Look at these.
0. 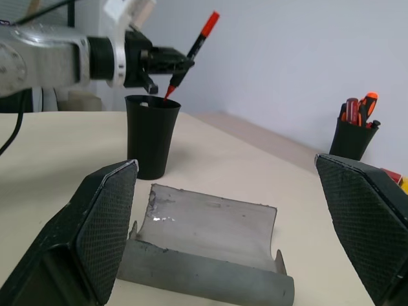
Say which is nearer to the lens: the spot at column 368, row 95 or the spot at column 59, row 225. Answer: spot at column 59, row 225
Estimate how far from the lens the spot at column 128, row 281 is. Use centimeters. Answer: 21.8
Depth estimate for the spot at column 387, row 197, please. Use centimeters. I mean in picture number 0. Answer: 6.4
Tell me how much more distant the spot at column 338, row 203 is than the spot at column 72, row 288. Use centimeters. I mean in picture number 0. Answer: 2.5
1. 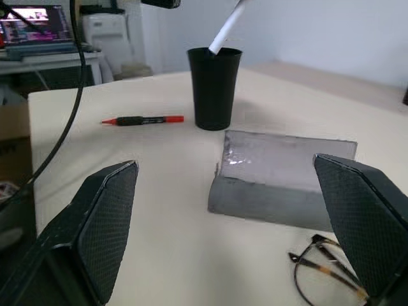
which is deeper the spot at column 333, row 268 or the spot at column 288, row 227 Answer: spot at column 288, row 227
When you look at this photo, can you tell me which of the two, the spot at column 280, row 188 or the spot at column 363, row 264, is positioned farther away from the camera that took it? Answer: spot at column 280, row 188
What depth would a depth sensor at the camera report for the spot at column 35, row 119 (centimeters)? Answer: 43.2
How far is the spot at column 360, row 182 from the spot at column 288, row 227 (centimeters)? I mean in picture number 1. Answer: 17.4
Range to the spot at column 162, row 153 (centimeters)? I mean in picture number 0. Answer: 38.2
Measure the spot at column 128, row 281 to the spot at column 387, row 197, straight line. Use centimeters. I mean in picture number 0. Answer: 21.4
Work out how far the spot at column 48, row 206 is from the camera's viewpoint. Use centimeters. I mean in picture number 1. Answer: 25.1
